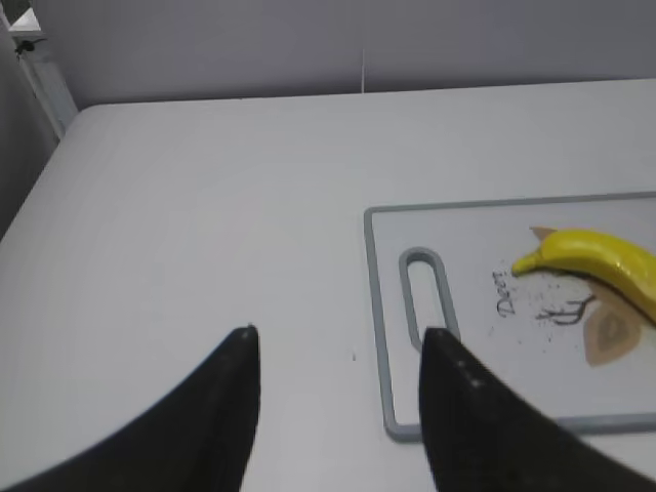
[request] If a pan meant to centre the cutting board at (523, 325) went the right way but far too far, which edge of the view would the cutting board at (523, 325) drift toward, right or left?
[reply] left
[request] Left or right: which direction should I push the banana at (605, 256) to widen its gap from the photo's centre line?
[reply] right
